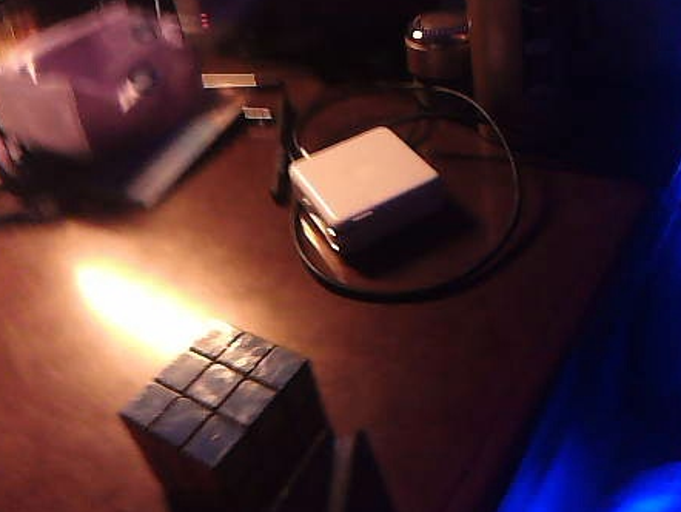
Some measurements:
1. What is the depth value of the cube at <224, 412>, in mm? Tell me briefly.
About 281 mm.
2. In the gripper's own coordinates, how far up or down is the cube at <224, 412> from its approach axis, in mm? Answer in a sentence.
Move 147 mm down.
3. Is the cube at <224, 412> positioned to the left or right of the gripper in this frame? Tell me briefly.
Confirmed: left.
